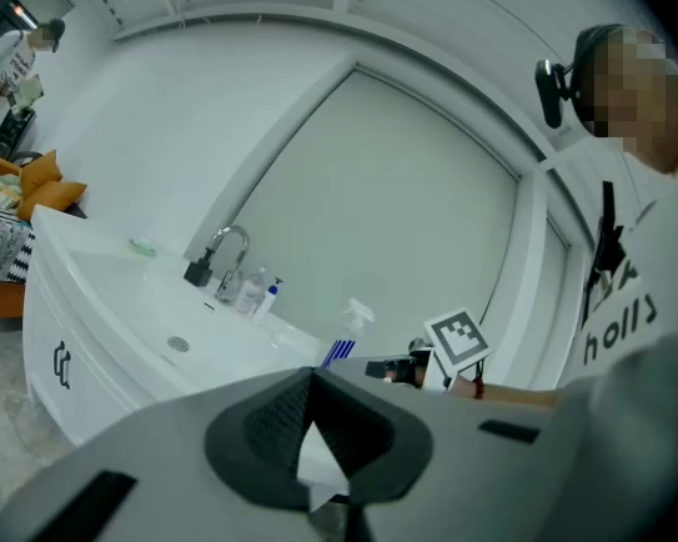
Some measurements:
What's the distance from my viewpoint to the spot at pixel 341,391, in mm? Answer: Approximately 79 mm.
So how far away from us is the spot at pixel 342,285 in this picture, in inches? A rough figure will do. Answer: It's about 36 in away.
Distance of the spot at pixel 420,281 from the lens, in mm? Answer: Approximately 992 mm.
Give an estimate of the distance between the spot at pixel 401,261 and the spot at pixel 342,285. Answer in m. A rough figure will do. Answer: roughly 0.34 m
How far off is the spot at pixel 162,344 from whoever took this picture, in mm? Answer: Roughly 368 mm.
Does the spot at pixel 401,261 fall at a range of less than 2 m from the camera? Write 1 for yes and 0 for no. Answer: 1
